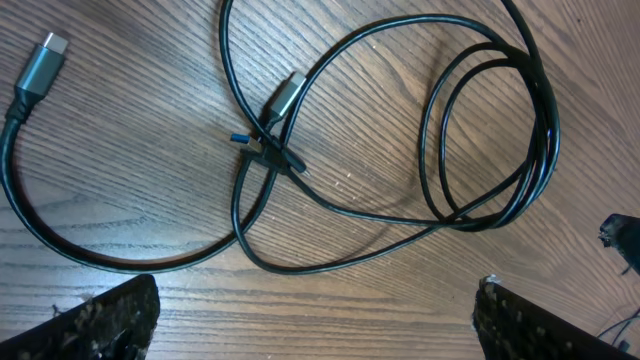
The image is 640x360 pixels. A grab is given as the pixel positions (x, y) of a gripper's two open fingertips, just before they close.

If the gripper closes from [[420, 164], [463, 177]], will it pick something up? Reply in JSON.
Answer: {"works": false, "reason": "misses"}

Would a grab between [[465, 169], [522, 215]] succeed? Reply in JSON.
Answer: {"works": true}

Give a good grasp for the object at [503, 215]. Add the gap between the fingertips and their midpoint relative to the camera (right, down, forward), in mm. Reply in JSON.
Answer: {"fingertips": [[486, 150], [518, 166]], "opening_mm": 37, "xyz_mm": [115, -14, 204]}

